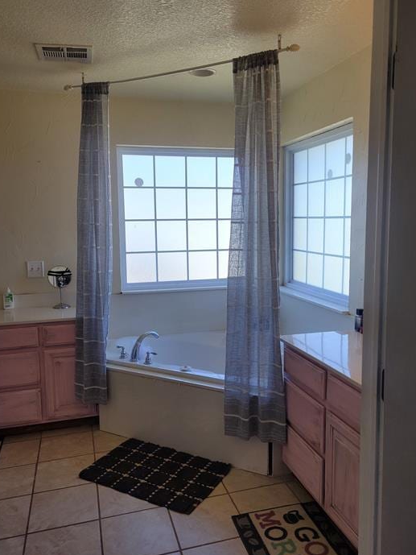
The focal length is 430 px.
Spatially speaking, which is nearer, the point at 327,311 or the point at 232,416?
the point at 232,416

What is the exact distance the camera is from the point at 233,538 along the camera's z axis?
6.43 ft

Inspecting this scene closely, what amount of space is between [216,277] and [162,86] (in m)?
1.62

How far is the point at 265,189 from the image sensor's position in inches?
85.7

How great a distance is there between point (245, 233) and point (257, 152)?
414 millimetres

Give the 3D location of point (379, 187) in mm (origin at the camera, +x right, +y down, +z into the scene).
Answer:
(428, -225, 1060)

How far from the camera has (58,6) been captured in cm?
189

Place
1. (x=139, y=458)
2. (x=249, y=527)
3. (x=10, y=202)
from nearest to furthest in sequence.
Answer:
1. (x=249, y=527)
2. (x=139, y=458)
3. (x=10, y=202)

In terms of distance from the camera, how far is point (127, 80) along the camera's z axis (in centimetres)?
278

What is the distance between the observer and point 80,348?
2.88 metres

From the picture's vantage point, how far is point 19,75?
2765 mm

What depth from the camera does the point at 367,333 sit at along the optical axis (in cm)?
113

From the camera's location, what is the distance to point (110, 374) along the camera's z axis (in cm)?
288

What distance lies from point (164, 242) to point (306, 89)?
5.34ft

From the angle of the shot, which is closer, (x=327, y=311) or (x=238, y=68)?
(x=238, y=68)

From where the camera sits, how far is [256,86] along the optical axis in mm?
2156

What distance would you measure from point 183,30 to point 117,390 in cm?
219

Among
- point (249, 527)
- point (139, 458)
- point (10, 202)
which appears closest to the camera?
point (249, 527)

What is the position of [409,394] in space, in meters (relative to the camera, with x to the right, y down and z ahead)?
(0.46, 0.26, 0.97)

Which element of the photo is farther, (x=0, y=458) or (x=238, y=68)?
(x=0, y=458)

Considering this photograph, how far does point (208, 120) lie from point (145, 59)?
105 centimetres

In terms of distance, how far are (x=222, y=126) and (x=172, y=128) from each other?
42cm

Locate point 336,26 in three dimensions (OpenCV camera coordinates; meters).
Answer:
(0.64, -1.25, 2.10)
